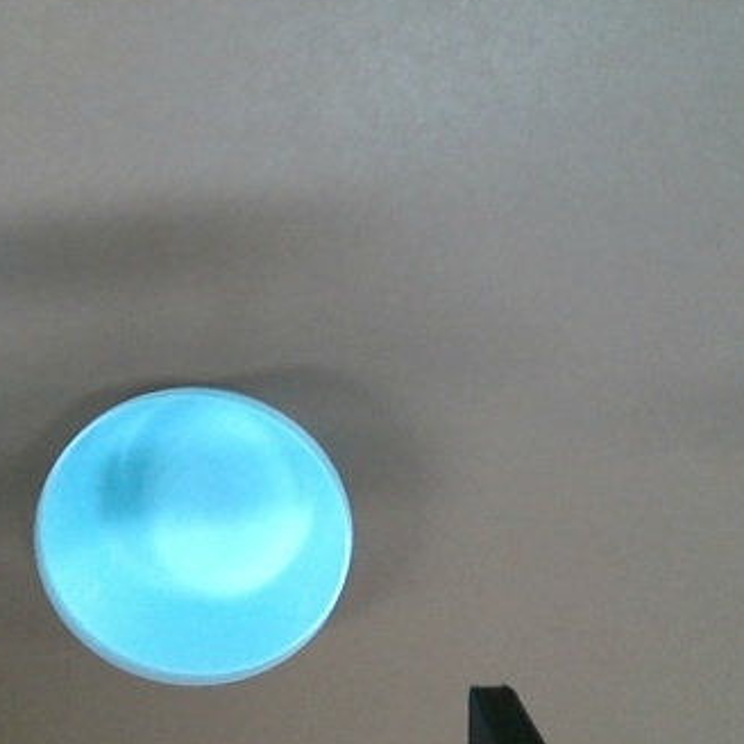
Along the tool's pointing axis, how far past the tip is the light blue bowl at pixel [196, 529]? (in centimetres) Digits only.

20.8

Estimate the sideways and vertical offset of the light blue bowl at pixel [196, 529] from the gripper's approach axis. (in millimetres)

18 left, then 25 down

